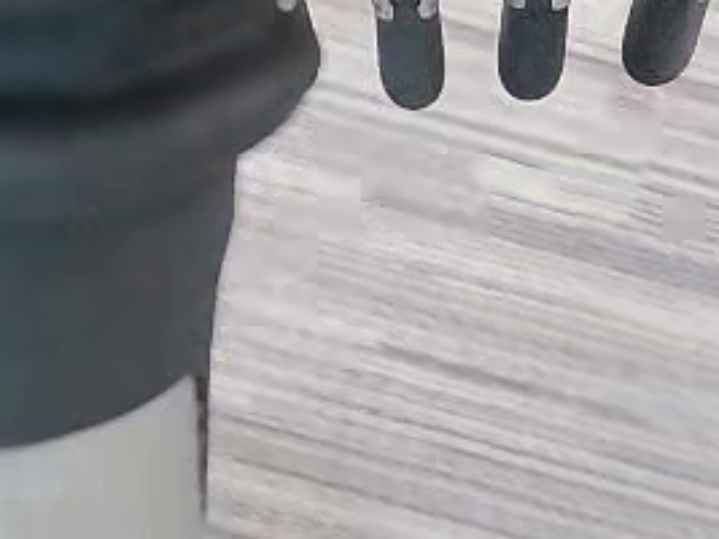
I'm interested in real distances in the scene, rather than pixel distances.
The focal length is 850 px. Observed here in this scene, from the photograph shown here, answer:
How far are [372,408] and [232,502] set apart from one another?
0.334 ft

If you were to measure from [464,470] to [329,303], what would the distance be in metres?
0.136

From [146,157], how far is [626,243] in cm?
57.5

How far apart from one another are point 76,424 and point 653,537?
0.515 meters

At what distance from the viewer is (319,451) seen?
508 mm

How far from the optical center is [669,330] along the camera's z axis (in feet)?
1.841

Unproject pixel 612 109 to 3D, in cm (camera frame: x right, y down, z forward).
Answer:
(18.6, -11.7, 63.4)

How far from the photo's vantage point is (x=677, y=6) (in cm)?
15.6

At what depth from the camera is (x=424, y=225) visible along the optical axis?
58.0 cm

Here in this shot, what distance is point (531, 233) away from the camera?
1.918 ft

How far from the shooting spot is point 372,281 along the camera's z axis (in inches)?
22.01

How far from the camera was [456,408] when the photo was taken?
0.526 metres

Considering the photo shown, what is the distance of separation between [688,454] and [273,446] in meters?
0.259

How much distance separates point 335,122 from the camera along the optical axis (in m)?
0.608

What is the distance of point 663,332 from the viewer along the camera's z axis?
560mm

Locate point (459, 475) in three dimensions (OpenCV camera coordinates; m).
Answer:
(0.061, 0.126, 0.509)

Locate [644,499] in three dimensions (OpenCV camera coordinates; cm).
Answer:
(17.5, 14.1, 51.2)

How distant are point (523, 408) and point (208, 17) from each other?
1.659 feet
